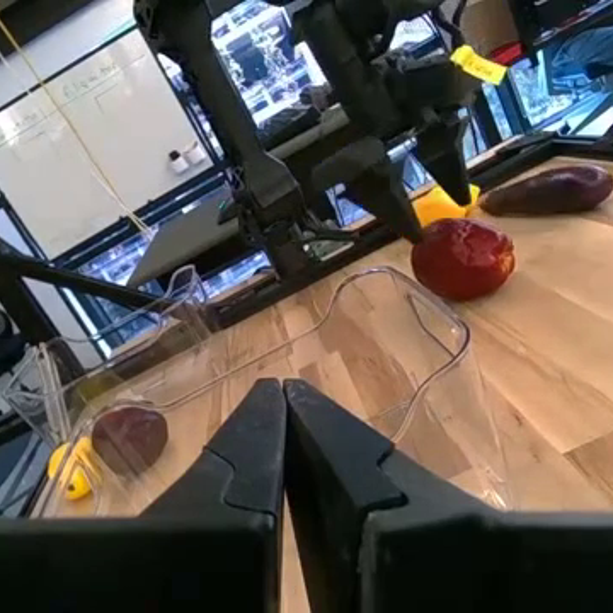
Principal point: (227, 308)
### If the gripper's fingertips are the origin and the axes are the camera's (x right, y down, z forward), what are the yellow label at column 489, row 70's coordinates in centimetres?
(18.1, -20.1, 30.9)

